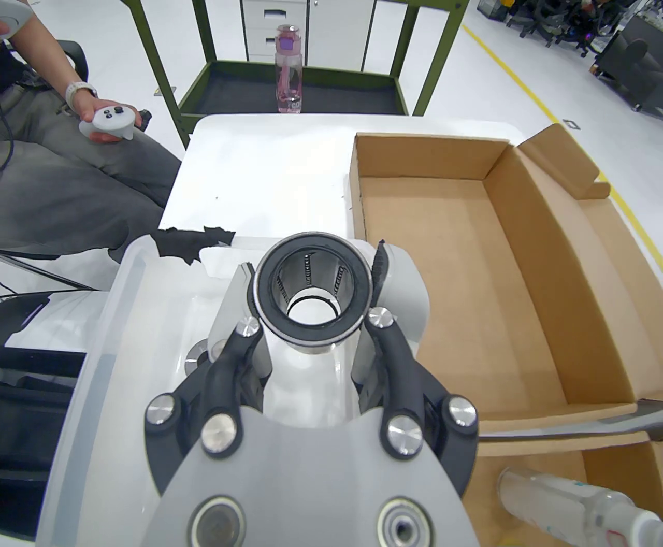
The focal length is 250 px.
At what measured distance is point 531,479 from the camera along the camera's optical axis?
171 mm

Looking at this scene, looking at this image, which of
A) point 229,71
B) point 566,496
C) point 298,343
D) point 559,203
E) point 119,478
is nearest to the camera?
point 298,343

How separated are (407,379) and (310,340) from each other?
0.128 feet

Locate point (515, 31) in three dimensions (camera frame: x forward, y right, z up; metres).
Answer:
(2.718, 2.404, 2.894)

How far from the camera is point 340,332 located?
0.314 feet

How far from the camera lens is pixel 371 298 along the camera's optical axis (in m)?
0.10

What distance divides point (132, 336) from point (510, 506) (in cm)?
34.2

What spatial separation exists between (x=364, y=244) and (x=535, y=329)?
232 millimetres

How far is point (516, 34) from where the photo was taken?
103.73 inches

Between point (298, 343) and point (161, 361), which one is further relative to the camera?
point (161, 361)

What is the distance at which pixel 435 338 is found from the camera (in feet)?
0.84

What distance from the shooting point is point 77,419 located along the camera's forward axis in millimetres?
135

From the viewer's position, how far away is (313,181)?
14.44 inches

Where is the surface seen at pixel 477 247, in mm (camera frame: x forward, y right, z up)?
(310, 198, 21)

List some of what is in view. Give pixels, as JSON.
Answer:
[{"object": "clear plastic tray", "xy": [102, 337]}, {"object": "steel cylindrical bearing", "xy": [313, 296]}]

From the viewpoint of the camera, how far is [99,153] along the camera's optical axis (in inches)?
18.58

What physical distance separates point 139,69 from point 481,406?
2.67 metres

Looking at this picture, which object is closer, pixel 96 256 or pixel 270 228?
pixel 270 228
